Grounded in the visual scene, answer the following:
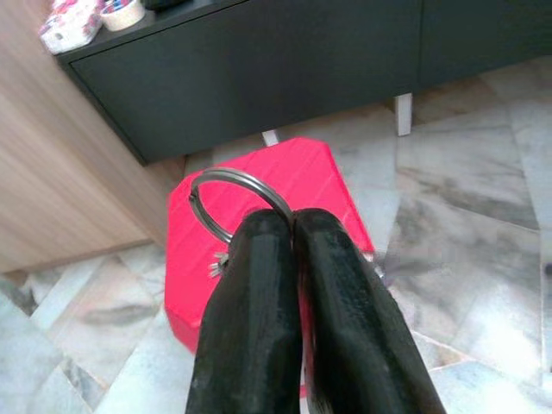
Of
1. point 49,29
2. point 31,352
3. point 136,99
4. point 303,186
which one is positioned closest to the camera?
point 303,186

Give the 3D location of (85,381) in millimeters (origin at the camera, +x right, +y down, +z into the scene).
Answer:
(-471, 445, 859)

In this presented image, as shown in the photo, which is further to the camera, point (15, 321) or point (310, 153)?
point (15, 321)

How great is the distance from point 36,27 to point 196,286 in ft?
2.248

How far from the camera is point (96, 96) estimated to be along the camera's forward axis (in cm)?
81.1

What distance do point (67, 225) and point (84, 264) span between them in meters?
0.250

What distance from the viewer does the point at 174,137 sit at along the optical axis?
36.20 inches

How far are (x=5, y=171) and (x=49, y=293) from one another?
19.33 inches

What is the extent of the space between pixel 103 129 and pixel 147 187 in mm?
200

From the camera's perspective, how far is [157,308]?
0.933m

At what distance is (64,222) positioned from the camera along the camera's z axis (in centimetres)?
90.1

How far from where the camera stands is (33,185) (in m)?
0.794

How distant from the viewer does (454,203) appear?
88.0 cm

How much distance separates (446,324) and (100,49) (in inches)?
36.59

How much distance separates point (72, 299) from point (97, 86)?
639mm

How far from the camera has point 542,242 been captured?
764 mm

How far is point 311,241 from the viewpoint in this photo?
75 mm

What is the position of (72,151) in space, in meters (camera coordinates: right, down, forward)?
(-0.436, -0.112, 0.740)

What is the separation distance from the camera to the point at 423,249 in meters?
0.831

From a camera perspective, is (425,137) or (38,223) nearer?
(38,223)

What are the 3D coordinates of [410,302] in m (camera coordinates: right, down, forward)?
(0.302, 0.220, 0.765)

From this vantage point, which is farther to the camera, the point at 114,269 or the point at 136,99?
the point at 114,269

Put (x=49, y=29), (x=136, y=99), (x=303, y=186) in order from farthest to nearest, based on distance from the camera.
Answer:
(x=136, y=99), (x=49, y=29), (x=303, y=186)
